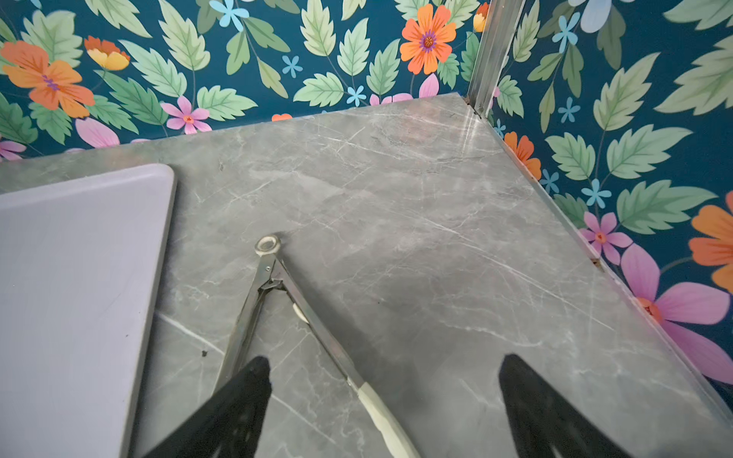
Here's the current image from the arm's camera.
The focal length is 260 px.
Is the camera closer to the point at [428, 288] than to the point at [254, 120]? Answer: yes
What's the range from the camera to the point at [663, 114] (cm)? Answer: 23.2
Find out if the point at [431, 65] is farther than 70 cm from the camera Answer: no
